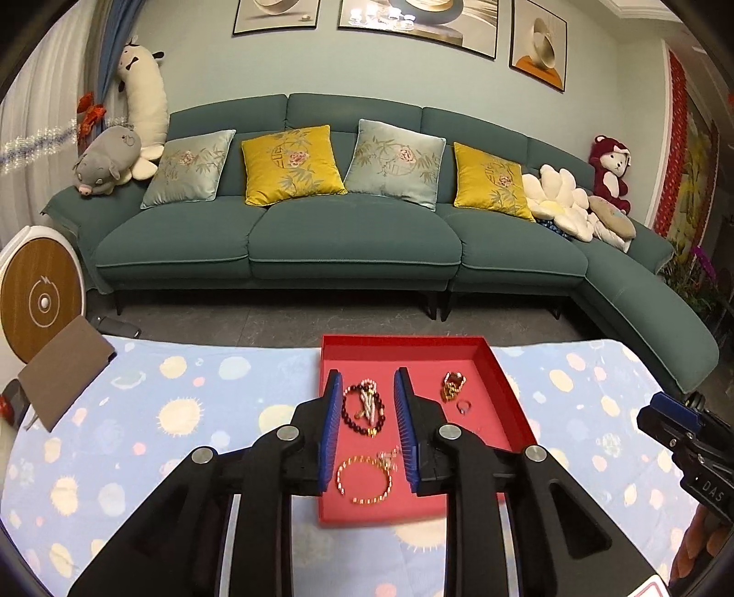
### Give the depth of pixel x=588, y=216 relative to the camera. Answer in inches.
approximately 53.3 inches

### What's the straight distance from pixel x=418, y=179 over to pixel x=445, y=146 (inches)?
approximately 13.4 inches

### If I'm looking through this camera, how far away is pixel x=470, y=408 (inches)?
approximately 13.9 inches

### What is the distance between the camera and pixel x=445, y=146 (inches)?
approximately 49.0 inches

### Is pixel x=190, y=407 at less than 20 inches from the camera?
yes

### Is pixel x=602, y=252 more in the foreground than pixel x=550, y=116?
yes

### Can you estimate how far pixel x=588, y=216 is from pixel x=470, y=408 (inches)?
approximately 70.2 inches

